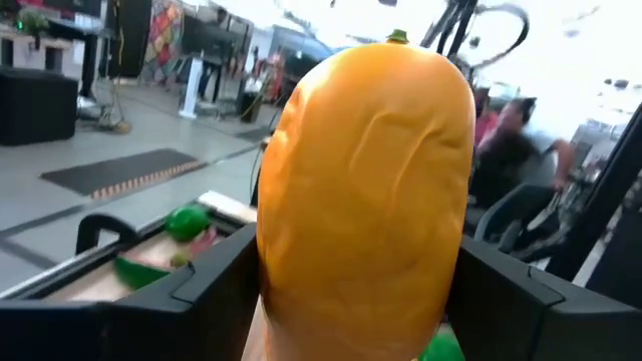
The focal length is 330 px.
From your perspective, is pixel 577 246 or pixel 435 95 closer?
pixel 435 95

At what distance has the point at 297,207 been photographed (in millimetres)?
79

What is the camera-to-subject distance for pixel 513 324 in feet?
0.219

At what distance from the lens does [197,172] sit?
3216mm

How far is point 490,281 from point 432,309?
1.7 centimetres

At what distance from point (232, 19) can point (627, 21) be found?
5.252 meters

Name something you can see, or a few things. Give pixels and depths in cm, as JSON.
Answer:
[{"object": "orange mango", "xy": [366, 191], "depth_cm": 7.6}]

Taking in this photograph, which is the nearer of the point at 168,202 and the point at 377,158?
the point at 377,158

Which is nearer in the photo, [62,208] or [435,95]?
[435,95]

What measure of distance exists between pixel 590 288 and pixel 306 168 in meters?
3.728

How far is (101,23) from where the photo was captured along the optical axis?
3686 mm

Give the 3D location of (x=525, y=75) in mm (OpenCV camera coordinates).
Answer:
(2701, -1438, 4302)

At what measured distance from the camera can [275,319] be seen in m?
0.089

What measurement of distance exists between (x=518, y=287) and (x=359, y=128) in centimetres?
4.7

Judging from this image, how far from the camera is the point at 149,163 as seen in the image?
10.134 feet

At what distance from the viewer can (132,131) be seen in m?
3.812

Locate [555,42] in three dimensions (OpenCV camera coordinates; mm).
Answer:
(2944, -1783, 4072)

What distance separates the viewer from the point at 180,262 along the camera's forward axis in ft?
1.766
